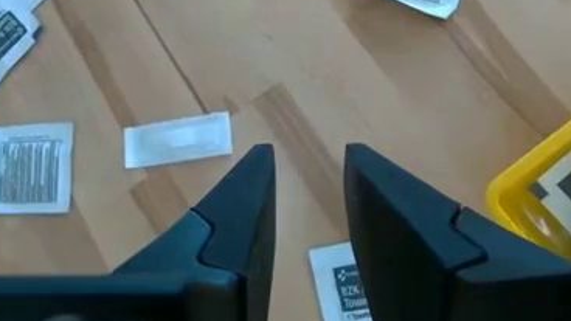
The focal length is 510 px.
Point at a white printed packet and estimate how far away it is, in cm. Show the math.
Pixel: (28, 149)
Edges: (25, 126), (25, 213)
Size in the image = 213 - 126 = 87 px
Real size: about 4.9 cm
Depth = focal length * real size / size in the image = 510 * 4.9 / 87 = 28.7 cm
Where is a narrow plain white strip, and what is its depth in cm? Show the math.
Pixel: (183, 140)
Edges: (125, 149), (231, 132)
Size in the image = sqrt((231 - 125)^2 + (149 - 132)^2) = 107 px
Real size: about 6.0 cm
Depth = focal length * real size / size in the image = 510 * 6.0 / 107 = 28.6 cm
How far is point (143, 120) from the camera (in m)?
0.276
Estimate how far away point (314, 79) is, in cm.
25.9
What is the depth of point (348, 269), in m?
0.237
